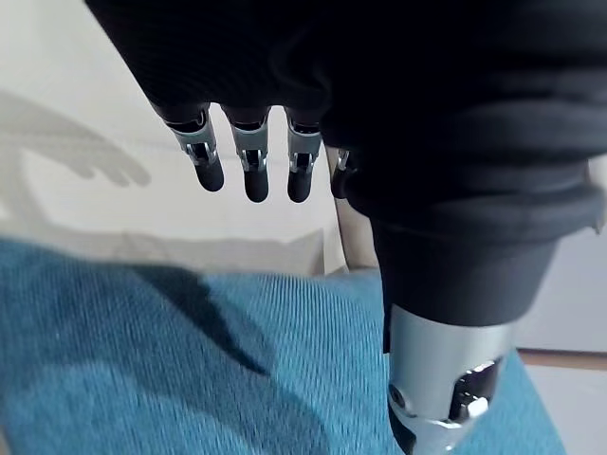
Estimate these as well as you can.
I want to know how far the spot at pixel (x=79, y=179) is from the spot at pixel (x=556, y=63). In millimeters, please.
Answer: Best guess: 266 mm.
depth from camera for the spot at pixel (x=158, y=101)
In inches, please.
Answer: Close to 3 in.
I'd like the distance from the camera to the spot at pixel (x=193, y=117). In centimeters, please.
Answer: I'd estimate 11 cm.
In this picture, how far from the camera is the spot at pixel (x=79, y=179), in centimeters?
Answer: Roughly 21 cm.
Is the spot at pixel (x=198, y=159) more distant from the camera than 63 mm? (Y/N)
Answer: Y
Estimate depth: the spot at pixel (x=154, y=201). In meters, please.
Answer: About 0.25 m from the camera.
